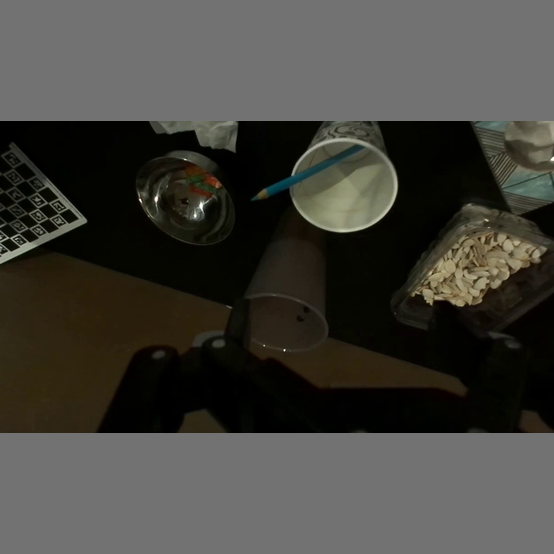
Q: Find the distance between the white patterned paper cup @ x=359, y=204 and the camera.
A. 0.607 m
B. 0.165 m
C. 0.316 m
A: C
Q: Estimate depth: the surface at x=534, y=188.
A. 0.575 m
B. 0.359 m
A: B
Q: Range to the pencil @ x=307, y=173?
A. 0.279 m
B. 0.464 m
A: A
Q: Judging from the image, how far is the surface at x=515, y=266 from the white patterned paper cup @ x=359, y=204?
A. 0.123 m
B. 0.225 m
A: B
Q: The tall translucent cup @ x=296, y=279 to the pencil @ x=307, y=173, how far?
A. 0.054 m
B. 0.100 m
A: B
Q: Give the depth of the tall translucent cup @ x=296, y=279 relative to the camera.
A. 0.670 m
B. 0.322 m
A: B
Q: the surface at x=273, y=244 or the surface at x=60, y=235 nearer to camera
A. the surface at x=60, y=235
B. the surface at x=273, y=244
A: B
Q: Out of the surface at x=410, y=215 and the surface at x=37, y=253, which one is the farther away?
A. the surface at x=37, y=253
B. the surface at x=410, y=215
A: A
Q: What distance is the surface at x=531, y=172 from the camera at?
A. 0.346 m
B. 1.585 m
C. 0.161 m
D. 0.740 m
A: A
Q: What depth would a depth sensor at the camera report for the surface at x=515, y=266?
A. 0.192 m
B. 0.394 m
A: B
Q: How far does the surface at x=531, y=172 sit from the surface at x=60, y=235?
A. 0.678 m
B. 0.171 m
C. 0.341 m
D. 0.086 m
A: A
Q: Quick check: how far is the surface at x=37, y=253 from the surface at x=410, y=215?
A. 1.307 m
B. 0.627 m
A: B
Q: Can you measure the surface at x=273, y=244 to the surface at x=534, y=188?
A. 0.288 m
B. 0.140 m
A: A
